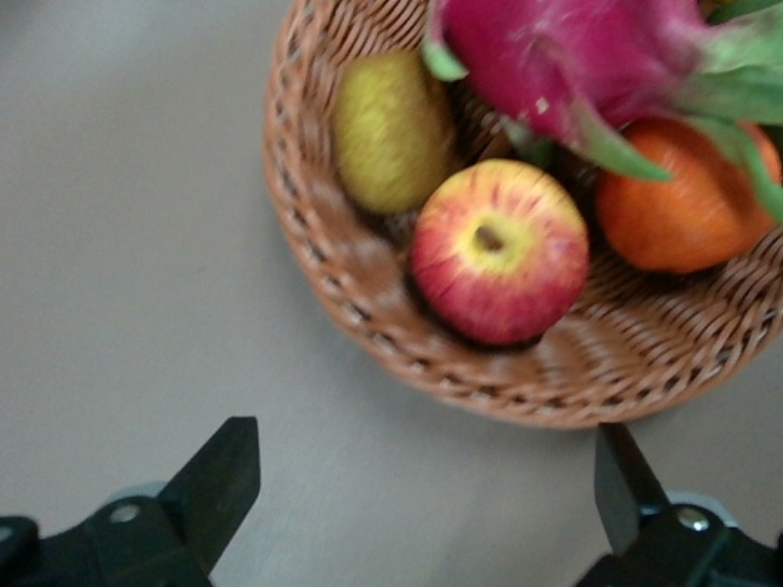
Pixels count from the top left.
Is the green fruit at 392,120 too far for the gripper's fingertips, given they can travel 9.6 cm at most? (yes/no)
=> Yes
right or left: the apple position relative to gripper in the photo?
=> right
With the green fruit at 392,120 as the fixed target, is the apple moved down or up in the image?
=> up
